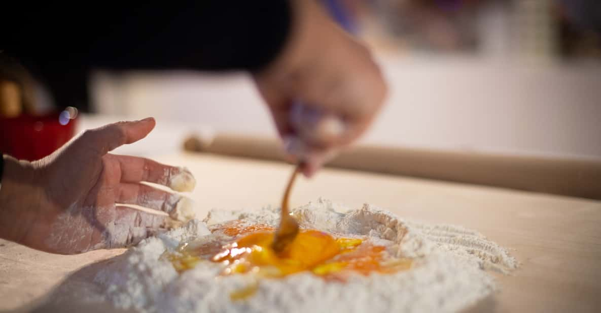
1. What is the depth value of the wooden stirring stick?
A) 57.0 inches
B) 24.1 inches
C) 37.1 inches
B)
